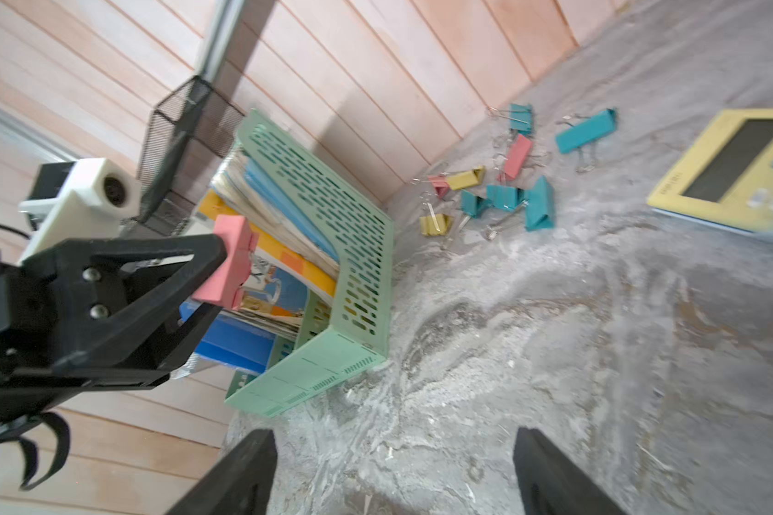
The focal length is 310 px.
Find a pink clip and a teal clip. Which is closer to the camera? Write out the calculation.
Pink clip: pixel (219, 291), depth ~ 18.3 cm
Teal clip: pixel (538, 195), depth ~ 31.8 cm
Comparison: 18.3 < 31.8
Closer to the camera: pink clip
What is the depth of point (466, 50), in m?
0.466
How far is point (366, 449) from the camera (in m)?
0.352
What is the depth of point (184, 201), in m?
0.756
